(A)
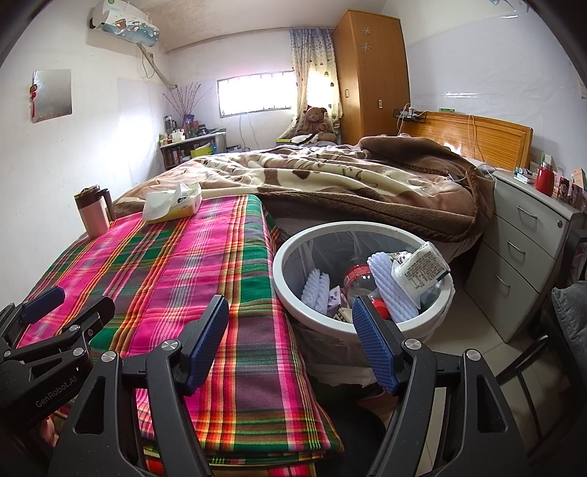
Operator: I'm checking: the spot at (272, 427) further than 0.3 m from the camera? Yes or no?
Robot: no
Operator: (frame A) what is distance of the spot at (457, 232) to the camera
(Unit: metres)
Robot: 0.570
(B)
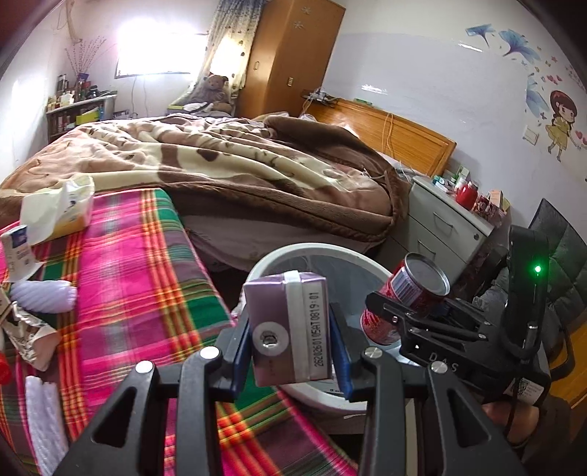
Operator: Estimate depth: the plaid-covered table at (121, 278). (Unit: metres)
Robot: 0.201
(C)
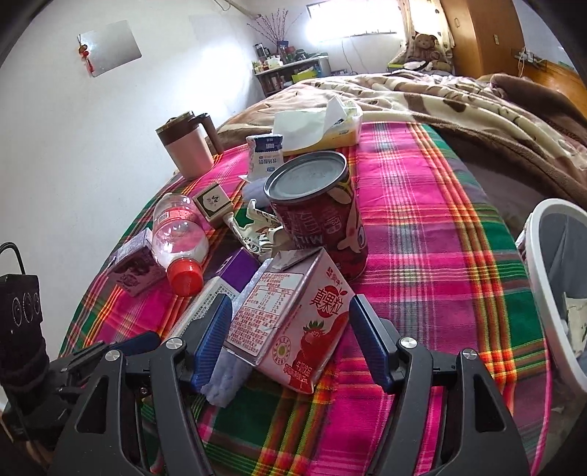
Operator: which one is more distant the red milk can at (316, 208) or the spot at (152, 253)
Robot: spot at (152, 253)
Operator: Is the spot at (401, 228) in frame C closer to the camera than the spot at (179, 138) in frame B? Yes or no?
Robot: yes
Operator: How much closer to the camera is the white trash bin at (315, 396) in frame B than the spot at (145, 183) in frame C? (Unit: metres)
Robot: 0.967
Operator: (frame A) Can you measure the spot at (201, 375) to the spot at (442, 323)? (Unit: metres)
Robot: 0.943
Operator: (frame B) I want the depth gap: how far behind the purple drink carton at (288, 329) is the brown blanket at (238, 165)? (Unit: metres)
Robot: 0.528
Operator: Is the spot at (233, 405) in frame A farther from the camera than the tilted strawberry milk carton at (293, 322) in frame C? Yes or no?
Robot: yes
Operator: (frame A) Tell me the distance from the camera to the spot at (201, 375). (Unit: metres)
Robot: 0.074
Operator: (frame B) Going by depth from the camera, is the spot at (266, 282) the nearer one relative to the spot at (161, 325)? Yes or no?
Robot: yes
